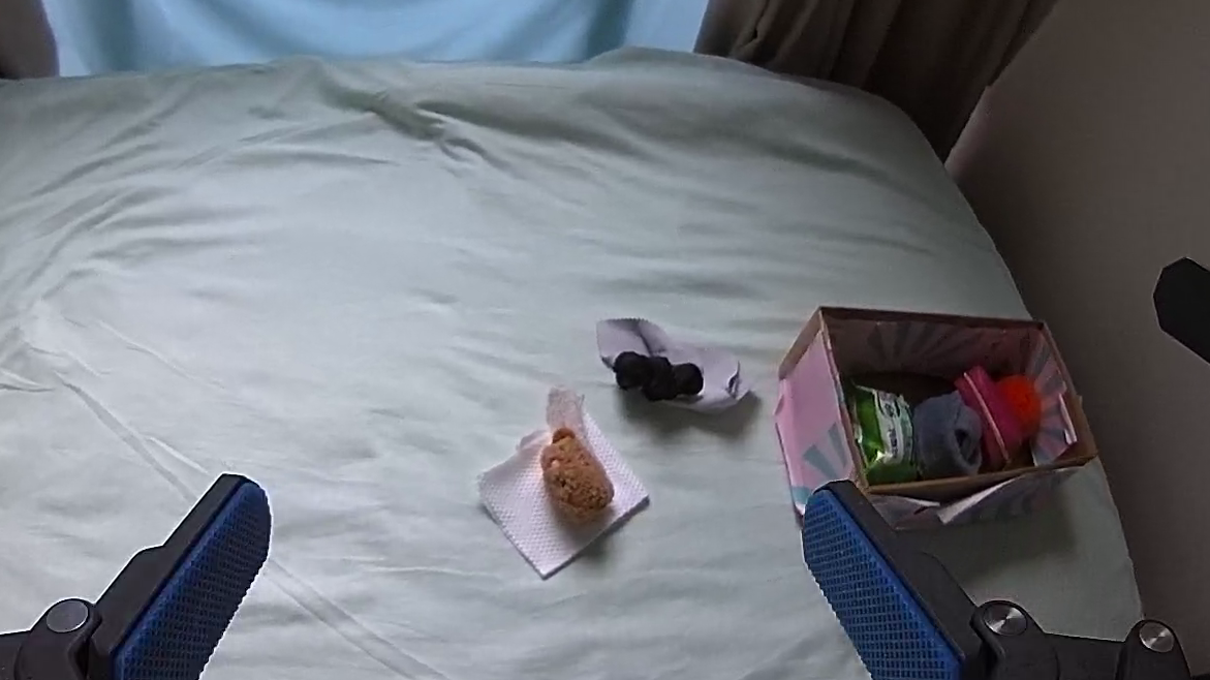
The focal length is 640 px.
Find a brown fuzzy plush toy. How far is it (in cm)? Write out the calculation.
Location: (576, 478)
Edge pixels: (547, 443), (599, 513)
Apparent span = √((599 − 547)² + (513 − 443)²) = 87 px
Actual span ≈ 6.6 cm
Depth = focal length × actual span / apparent span = 640 × 6.6 / 87 = 48.6 cm
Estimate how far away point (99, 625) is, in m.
0.063
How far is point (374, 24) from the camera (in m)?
0.998
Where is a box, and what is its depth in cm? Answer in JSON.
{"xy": [805, 366], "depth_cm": 52.0}
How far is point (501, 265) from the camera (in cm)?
63.1
